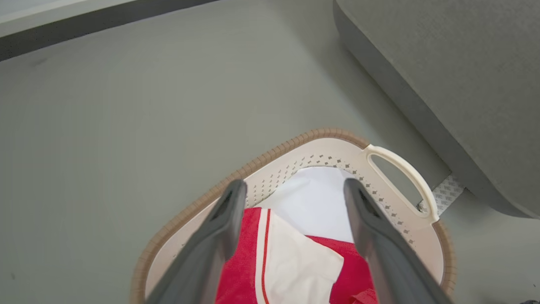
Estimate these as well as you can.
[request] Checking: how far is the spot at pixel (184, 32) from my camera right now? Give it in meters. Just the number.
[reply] 0.533
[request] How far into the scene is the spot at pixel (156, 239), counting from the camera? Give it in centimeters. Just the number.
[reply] 22.3
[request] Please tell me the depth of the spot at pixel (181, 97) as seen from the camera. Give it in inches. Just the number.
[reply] 18.2
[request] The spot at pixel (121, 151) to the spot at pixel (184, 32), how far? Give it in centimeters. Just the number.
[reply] 28.9
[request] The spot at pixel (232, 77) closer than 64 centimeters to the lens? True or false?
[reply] true
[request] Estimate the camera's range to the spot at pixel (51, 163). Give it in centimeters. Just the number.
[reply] 38.2
